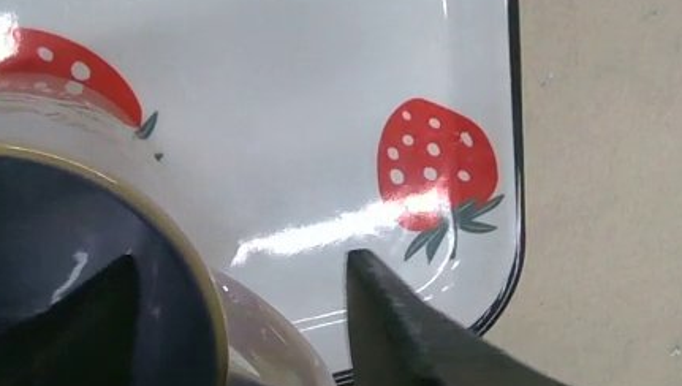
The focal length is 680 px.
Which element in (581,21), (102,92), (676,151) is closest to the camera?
(102,92)

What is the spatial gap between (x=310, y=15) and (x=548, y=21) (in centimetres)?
9.8

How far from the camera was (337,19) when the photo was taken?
23.4 cm

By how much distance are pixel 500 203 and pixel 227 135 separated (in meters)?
0.107

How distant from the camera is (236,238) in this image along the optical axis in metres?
0.242

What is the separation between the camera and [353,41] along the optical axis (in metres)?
0.238

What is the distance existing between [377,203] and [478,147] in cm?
4.4

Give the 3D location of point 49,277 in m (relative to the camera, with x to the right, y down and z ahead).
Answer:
(-0.095, 0.027, 0.215)

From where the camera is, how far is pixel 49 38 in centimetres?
20.4

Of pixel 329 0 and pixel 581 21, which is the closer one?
pixel 329 0

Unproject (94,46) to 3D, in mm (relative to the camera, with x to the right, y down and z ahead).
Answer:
(-79, -47, 209)

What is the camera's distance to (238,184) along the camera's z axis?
0.779 feet

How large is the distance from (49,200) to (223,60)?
7.2 centimetres

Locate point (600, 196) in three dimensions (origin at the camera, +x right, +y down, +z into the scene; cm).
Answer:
(10.9, 0.1, 29.8)

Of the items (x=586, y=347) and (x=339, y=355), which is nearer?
(x=339, y=355)

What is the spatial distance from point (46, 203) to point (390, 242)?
0.125 meters

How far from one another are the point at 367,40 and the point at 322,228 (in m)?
0.070

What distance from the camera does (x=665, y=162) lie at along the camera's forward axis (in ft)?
1.001

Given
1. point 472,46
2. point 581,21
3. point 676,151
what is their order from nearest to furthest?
point 472,46, point 581,21, point 676,151

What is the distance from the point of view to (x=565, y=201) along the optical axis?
0.292m

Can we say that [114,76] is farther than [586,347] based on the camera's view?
No

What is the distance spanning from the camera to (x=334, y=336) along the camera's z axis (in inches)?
10.19

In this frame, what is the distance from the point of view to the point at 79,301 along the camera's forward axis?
0.110m
